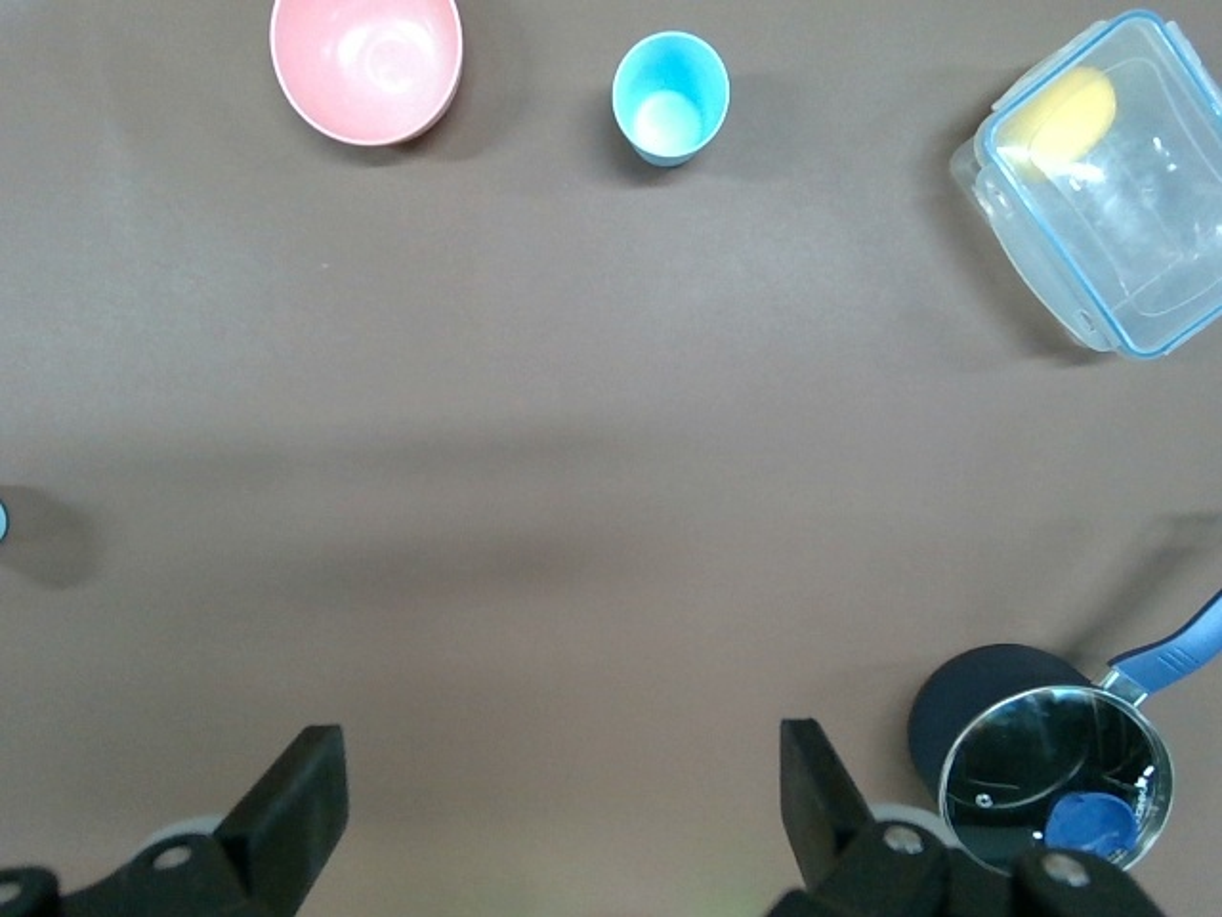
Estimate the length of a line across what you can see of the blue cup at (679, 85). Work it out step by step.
True size ≈ 8.7 cm
Opposite edges: (626, 139), (715, 49)
Size in pixels = √((715 - 626)² + (139 - 49)²) = 127 px
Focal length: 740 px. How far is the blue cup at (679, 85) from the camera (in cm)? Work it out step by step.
Distance from the camera = focal length · true size / size in pixels = 740 · 8.7 / 127 = 50.7 cm
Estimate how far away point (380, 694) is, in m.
0.649
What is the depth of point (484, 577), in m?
0.626
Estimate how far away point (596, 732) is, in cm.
64.6
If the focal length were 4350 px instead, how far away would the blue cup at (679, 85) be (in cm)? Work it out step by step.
Distance from the camera = focal length · true size / size in pixels = 4350 · 8.7 / 127 = 298.0 cm
